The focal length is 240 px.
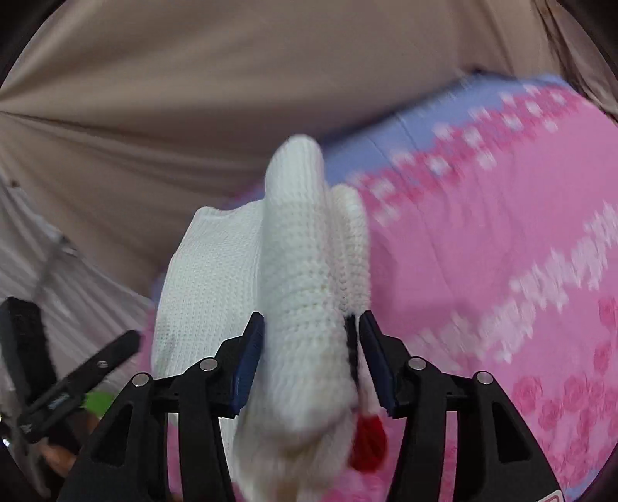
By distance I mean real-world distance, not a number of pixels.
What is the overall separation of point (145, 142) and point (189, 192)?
0.206 meters

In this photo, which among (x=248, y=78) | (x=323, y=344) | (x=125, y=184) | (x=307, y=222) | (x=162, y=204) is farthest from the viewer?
(x=162, y=204)

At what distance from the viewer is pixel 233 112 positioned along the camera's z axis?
393mm

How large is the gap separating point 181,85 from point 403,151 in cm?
43.3

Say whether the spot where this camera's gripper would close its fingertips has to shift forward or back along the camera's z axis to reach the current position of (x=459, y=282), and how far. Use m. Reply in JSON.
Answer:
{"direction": "forward", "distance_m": 0.086}

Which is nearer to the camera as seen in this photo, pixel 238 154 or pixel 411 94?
pixel 411 94

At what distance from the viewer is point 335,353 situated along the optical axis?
10.2 cm

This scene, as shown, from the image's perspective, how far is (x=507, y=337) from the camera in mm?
157

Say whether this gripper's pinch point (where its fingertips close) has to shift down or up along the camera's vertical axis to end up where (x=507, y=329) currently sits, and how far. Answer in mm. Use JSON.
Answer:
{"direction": "down", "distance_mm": 30}

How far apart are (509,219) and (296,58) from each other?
40.8 centimetres

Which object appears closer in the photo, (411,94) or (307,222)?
(307,222)

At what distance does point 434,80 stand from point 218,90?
1.391 ft

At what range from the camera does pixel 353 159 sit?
1.385 feet

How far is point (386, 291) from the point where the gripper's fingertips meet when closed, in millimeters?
160

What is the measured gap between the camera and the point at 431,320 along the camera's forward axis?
0.709ft

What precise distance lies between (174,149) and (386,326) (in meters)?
0.567

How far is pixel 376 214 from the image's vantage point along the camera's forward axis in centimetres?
32.8

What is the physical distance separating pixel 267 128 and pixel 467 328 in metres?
0.502

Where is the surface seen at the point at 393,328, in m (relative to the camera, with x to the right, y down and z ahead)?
(0.089, 0.075, 0.237)

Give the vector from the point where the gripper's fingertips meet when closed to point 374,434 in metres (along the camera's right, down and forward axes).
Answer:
(0.062, 0.140, 0.057)

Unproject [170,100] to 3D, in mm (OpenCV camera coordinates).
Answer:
(-276, -314, 331)

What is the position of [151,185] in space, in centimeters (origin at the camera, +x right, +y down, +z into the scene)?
(-43.8, -20.3, 52.4)

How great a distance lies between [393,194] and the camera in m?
0.328

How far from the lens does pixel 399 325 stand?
0.235 m

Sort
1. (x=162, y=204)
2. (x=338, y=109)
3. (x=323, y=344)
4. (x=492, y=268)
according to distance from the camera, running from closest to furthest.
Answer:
1. (x=323, y=344)
2. (x=492, y=268)
3. (x=338, y=109)
4. (x=162, y=204)

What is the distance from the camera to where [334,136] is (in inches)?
20.08

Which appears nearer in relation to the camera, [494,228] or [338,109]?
[494,228]
